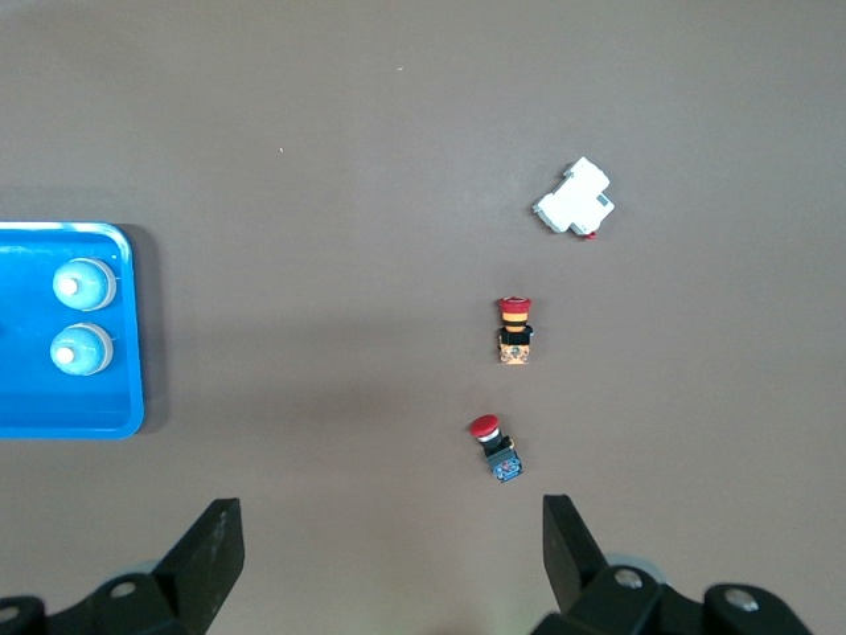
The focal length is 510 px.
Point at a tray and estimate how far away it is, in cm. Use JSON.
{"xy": [45, 402], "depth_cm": 65.1}
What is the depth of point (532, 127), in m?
0.595
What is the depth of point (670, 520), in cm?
66.5
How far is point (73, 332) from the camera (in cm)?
60.8
